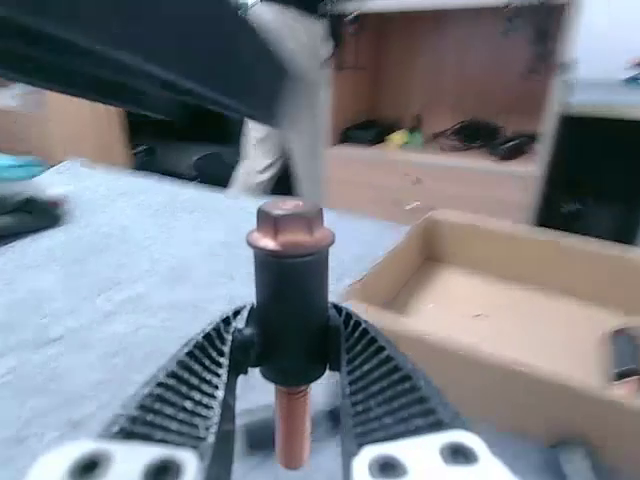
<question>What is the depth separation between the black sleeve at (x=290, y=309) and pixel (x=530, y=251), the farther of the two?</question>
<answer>23 centimeters.</answer>
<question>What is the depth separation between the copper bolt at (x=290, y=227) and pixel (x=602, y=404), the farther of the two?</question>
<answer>10 centimeters.</answer>
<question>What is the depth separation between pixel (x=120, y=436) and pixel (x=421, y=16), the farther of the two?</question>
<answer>119 centimeters.</answer>
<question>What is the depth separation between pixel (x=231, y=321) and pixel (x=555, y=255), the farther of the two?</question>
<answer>22 centimeters.</answer>
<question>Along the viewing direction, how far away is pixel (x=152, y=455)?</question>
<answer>7 centimeters.</answer>
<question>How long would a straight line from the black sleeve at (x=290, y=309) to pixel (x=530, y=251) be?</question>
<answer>28 centimeters.</answer>
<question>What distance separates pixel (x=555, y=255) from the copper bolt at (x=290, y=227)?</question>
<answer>29 centimeters.</answer>
